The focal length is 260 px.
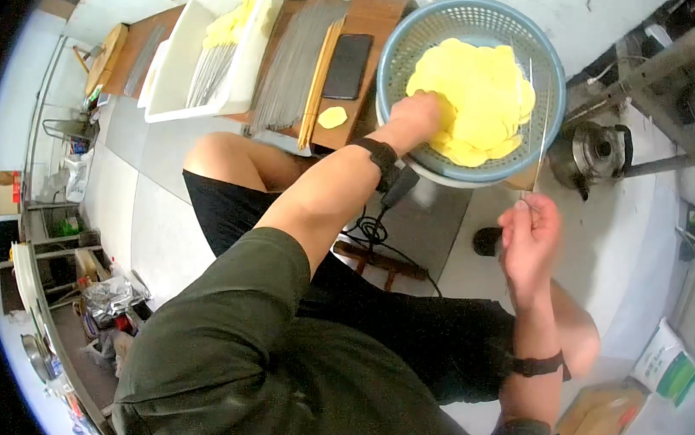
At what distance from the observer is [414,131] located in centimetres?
36.2

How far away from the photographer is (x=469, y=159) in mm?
439

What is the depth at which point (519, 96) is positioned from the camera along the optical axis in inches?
14.89

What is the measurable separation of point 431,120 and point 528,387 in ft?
1.398

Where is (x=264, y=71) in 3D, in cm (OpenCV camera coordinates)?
(-20.4, -33.5, 52.8)

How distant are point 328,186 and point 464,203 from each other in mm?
566

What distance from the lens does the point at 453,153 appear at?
45.3cm

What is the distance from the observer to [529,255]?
24.7 cm

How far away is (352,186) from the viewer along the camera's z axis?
0.306 metres

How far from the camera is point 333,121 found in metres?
0.490

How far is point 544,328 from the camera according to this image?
0.234 meters

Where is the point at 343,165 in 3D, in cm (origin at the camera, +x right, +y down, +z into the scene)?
(-0.5, -5.9, 29.8)

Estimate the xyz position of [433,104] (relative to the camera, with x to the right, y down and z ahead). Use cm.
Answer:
(14.1, -19.0, 39.4)

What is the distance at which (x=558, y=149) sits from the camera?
549mm
